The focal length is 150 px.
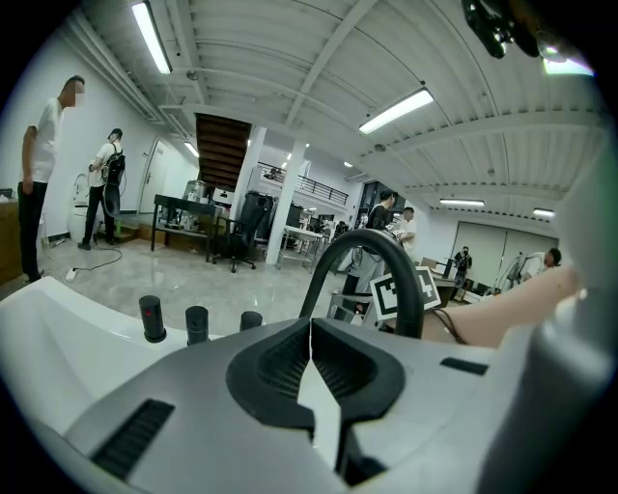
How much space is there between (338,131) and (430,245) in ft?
15.848

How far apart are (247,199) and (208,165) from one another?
2.008m

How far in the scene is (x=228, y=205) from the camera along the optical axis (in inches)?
126.06

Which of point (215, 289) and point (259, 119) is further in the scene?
point (259, 119)

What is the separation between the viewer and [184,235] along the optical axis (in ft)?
7.284

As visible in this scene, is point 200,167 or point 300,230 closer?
point 300,230

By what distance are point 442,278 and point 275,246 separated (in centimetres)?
256.9

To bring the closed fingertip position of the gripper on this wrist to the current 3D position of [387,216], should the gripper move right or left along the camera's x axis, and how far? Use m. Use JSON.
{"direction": "right", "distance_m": 1.001}

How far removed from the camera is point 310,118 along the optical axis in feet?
7.354

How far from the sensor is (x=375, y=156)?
2837 millimetres

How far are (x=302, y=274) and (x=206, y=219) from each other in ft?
6.905

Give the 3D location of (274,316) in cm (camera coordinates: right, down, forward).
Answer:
(-31.9, 66.5, 128.0)

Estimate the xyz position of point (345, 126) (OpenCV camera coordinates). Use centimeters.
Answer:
(69.6, -228.2, 226.0)

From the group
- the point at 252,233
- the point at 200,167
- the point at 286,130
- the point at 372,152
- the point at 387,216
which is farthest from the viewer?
the point at 200,167

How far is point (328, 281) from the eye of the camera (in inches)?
106.27

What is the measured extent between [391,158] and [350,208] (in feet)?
8.536

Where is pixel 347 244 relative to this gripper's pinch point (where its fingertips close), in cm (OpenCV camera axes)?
(4.9, -5.7, 9.9)

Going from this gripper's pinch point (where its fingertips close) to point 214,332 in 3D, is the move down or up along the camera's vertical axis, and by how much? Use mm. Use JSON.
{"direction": "down", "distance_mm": 569}

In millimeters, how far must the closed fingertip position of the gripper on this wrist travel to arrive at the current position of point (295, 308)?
1562

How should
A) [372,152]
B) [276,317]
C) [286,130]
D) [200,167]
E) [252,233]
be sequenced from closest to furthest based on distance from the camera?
[276,317] < [252,233] < [286,130] < [372,152] < [200,167]

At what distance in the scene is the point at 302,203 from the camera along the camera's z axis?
5.428 m

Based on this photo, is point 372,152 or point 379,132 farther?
point 372,152

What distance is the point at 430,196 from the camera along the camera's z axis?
11.735 ft

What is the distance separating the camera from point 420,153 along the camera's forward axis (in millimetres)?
2205

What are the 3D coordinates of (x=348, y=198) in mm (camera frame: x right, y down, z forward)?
(1508, -1854, 5283)

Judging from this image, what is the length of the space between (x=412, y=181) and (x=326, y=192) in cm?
291.3

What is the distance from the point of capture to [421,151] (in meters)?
2.130
